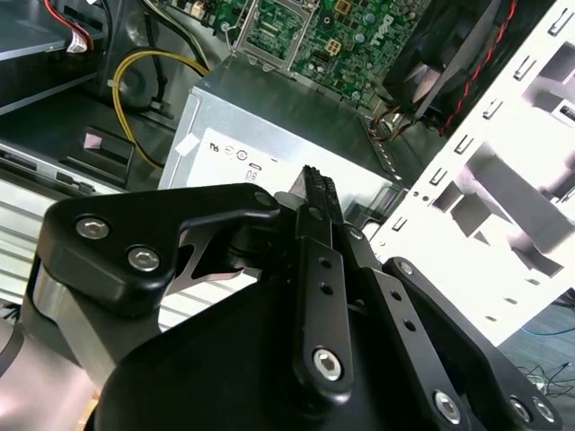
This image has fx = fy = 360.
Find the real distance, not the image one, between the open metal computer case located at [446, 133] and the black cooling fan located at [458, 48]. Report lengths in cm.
4.5
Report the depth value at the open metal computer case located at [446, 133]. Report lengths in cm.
20.3
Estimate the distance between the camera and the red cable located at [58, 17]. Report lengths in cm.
24.6
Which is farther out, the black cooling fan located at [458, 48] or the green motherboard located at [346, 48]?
green motherboard
